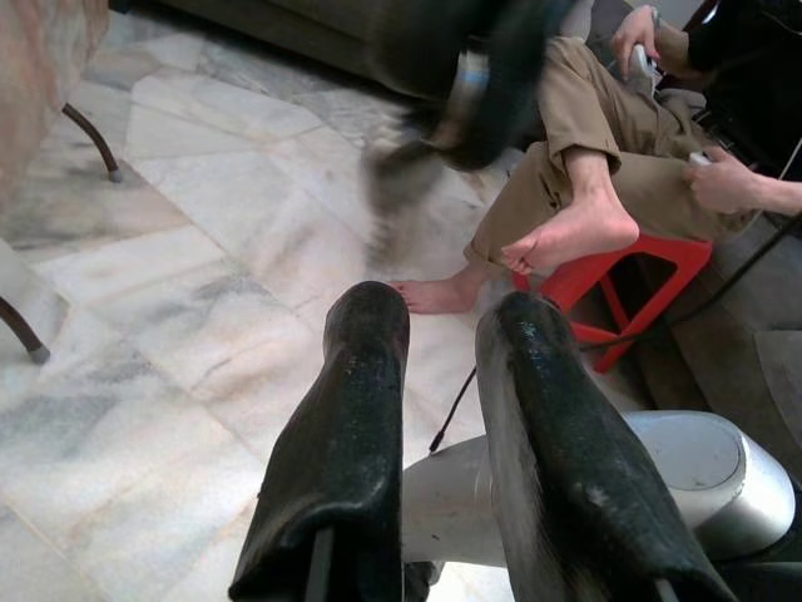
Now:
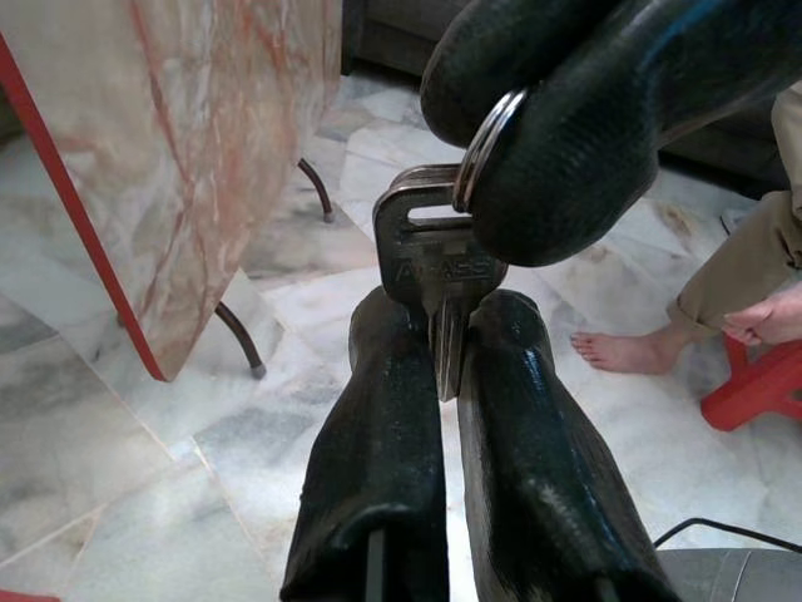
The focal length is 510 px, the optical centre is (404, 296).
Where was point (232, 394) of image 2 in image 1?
[5, 385]
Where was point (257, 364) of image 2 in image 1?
[36, 347]
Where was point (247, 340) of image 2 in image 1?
[19, 321]
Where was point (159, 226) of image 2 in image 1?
out of view
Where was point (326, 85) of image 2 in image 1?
[89, 19]
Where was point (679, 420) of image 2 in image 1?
hidden
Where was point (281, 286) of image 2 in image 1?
[59, 256]
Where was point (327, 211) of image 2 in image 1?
[112, 169]
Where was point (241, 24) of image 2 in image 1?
out of view
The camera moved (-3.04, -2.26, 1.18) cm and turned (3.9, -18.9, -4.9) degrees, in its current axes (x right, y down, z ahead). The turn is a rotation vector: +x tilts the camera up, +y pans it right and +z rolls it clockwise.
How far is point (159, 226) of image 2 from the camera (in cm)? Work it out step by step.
Match in image 1: out of view, so can't triangulate
Depth by eye ≈ 53.8 cm
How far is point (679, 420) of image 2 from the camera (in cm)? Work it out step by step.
Match in image 1: hidden, so can't triangulate
Depth by eye ≈ 106.3 cm
